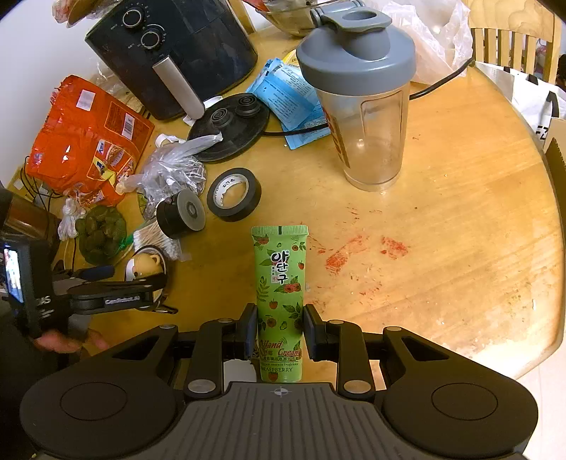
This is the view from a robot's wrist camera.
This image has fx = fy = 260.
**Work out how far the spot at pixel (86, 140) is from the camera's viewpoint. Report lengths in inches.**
13.0 in, roughly.

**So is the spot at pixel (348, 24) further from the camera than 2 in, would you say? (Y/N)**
Y.

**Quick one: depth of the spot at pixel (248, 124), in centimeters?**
Maybe 36.6 cm.

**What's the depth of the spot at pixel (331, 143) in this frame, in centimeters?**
It's about 32.8 cm away.

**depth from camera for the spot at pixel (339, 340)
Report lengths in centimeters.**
Its depth is about 8.4 cm.

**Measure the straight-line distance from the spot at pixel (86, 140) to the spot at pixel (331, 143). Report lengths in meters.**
approx 0.395 m

